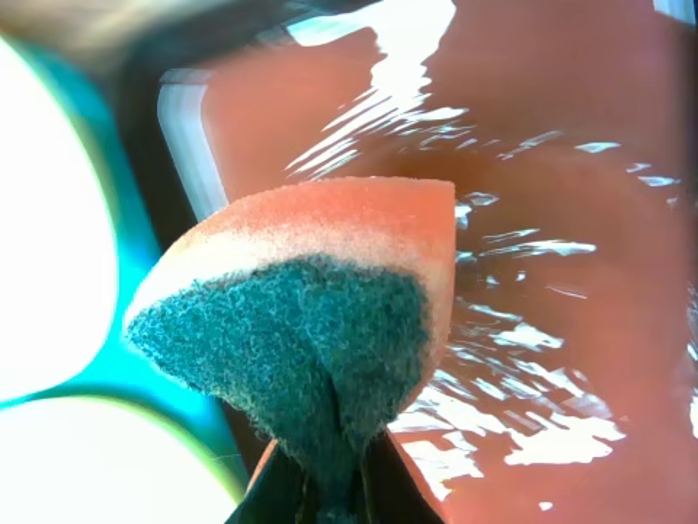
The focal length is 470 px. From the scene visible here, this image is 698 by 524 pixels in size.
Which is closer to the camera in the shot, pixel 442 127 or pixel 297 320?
pixel 297 320

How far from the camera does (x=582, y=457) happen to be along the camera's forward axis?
0.632ft

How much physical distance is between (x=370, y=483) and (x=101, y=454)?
0.734 ft

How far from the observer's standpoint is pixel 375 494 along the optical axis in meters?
0.062

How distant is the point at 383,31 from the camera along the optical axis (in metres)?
0.155

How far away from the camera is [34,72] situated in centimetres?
17.3

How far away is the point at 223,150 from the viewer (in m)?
0.177

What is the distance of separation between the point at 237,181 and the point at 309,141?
0.032 metres

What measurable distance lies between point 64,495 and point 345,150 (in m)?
0.244

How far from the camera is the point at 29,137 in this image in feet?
0.593

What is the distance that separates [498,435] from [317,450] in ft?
0.482

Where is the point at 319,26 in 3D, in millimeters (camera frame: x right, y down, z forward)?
(-10, -79, 158)

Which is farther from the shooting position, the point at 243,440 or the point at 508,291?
the point at 243,440

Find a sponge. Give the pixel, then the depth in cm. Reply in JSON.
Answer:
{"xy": [307, 320], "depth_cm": 7.3}

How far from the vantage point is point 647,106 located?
0.149 m

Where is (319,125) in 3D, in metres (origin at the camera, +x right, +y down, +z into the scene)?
(-0.011, -0.049, 0.169)

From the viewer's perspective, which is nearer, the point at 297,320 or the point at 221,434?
the point at 297,320

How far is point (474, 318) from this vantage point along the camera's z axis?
18.2 centimetres
